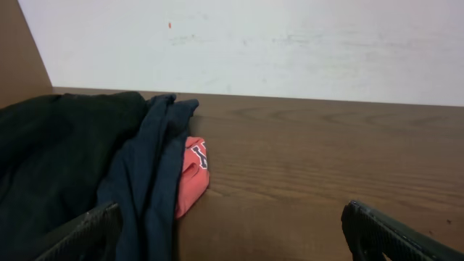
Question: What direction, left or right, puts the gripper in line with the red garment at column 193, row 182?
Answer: Pretty sure it's left.

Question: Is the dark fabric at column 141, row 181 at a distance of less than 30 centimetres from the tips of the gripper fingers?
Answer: yes

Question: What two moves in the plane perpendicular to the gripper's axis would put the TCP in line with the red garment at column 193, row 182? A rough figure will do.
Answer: To line the gripper up with the red garment at column 193, row 182 in its own frame, it should move 5 centimetres to the left and 12 centimetres down.

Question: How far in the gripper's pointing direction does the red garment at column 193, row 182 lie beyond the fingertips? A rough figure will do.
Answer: Close to 17 centimetres.

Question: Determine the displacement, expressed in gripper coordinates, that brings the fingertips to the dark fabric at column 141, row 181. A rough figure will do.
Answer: Move the gripper 10 centimetres to the left, 8 centimetres down and 12 centimetres forward.

